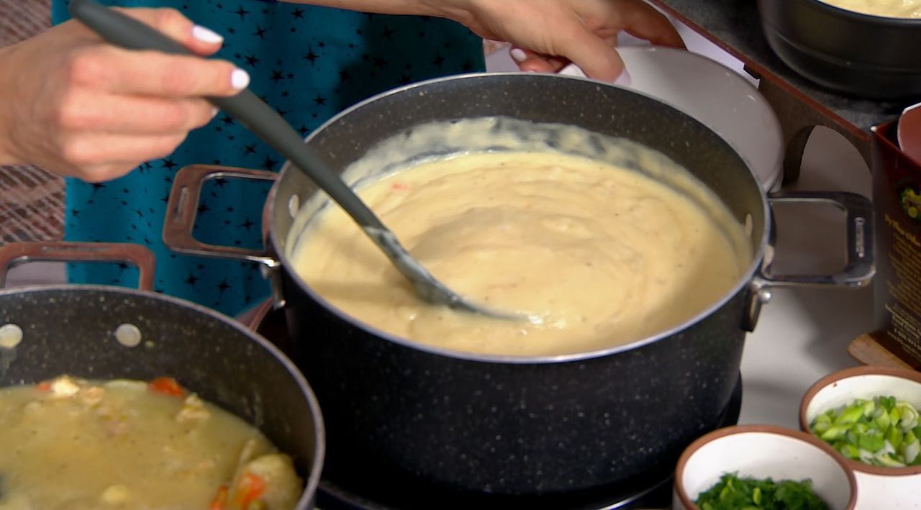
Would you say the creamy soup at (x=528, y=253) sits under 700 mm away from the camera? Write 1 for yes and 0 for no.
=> 0
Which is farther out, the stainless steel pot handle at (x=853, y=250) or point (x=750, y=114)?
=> Point (x=750, y=114) is more distant.
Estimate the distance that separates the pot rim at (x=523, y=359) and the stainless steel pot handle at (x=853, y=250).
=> Close to 236 mm.
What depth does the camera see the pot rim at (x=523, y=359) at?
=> Approximately 813 mm.
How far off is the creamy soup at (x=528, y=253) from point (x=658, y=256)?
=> I get 93 mm.
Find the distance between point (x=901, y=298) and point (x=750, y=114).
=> ~299 mm
